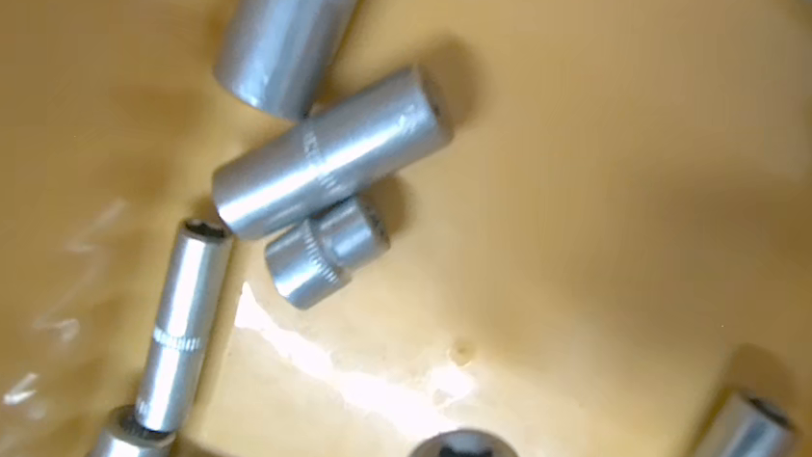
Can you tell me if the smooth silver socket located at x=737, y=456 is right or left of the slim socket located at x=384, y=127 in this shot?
right
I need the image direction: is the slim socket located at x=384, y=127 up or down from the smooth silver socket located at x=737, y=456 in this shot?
up
